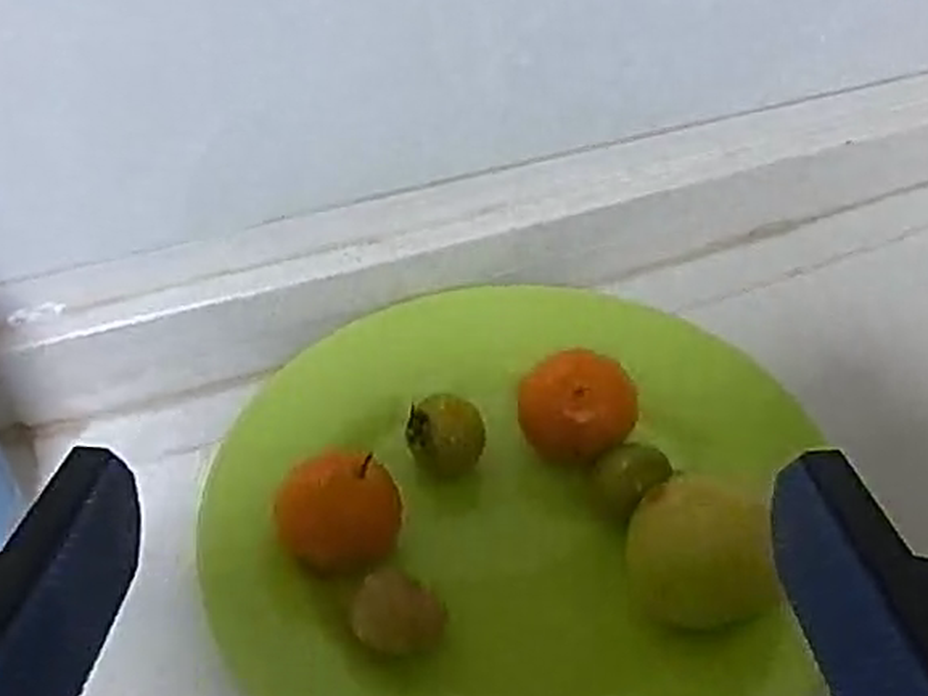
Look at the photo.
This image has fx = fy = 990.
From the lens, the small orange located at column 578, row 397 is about 0.335 metres away.
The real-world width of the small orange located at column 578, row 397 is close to 0.042 metres.
